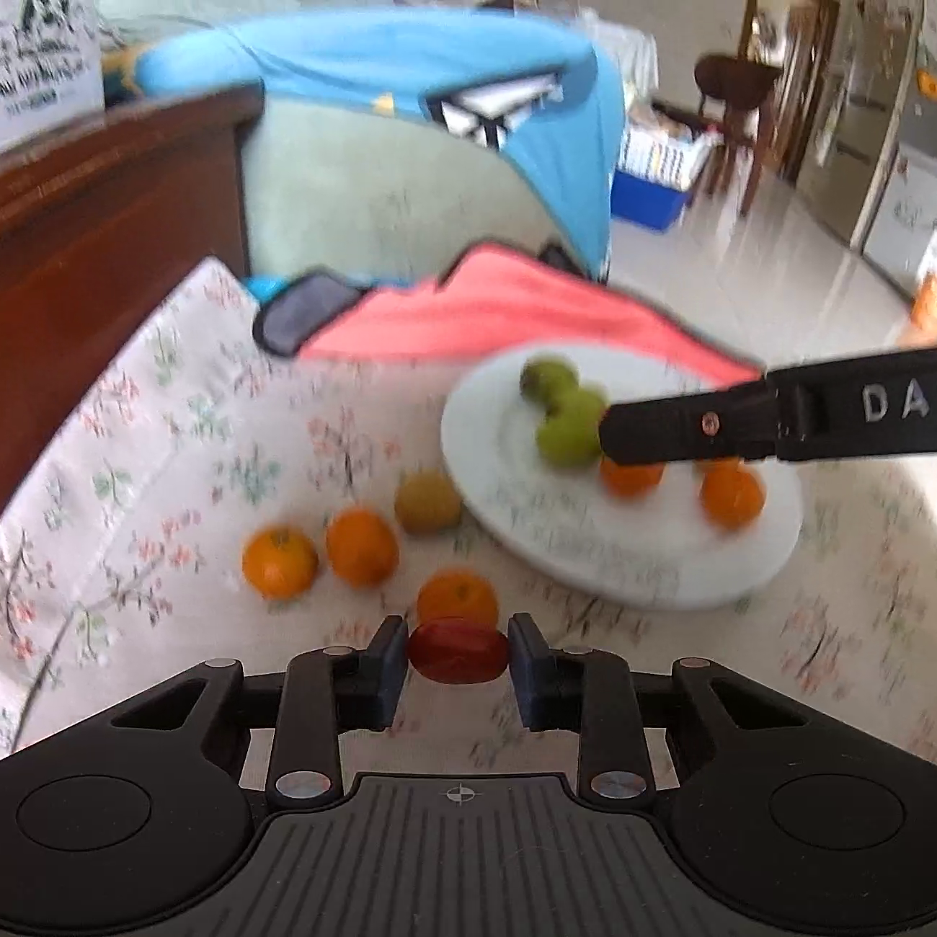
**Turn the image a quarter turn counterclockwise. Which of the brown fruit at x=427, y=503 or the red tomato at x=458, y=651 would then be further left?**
The brown fruit.

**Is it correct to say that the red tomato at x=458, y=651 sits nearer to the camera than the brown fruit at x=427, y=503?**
Yes.

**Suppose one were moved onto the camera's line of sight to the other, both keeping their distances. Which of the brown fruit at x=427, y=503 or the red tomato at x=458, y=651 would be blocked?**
The brown fruit.

